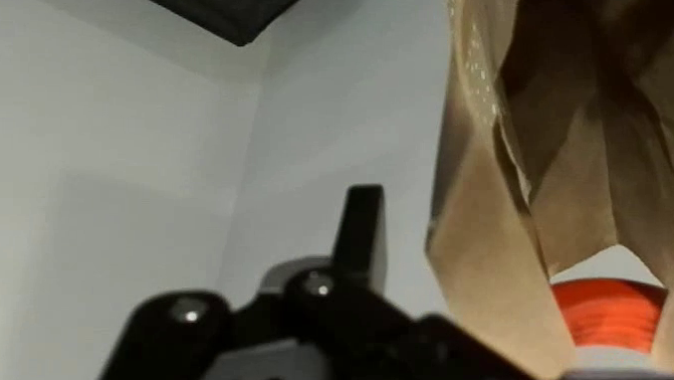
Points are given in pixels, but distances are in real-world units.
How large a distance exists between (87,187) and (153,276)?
20.0 cm

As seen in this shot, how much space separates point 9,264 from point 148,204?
250 millimetres

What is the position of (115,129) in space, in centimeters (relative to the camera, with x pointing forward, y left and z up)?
(146.8, 41.1, 11.8)

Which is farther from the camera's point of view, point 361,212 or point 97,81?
point 97,81

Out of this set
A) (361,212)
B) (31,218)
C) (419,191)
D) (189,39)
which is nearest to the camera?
(361,212)

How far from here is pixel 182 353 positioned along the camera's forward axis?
104mm

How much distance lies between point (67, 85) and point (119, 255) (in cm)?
32.6

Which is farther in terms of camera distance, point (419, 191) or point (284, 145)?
point (284, 145)

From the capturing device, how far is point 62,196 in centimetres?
139.9

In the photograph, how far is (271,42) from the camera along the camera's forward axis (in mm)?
1644

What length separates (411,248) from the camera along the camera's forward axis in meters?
1.01

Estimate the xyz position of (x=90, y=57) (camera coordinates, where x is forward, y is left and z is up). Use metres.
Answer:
(1.468, 0.457, 0.252)

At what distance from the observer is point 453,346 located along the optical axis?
0.09 m

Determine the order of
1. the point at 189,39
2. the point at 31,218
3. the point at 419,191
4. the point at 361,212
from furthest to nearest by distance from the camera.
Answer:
1. the point at 189,39
2. the point at 31,218
3. the point at 419,191
4. the point at 361,212

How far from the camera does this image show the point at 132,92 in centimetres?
150.0

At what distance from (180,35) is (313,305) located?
152.9 cm

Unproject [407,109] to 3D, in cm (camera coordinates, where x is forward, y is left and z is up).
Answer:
(111.7, -10.8, 12.4)

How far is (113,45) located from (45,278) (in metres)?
0.46

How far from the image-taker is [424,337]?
96 mm

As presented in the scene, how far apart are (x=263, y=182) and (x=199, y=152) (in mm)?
168

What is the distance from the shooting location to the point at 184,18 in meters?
1.43

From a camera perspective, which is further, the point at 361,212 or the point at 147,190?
the point at 147,190

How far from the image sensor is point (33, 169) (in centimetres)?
138.2
